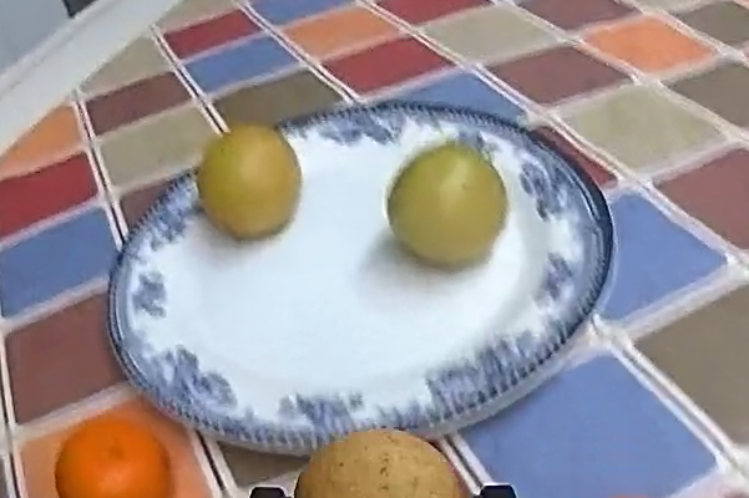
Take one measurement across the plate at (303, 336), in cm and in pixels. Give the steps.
Actual size: about 21.3 cm
Edge pixels: (108, 311), (612, 240)
Apparent size = sqrt((612 - 108)^2 + (311 - 240)^2) = 509 px
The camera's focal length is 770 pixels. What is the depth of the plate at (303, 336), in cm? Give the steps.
Distance from the camera = focal length * actual size / apparent size = 770 * 21.3 / 509 = 32.2 cm
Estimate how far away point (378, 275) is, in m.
0.32
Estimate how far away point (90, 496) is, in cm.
23.0
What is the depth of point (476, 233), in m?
0.30
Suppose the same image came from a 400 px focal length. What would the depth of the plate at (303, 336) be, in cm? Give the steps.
Distance from the camera = focal length * actual size / apparent size = 400 * 21.3 / 509 = 16.7 cm
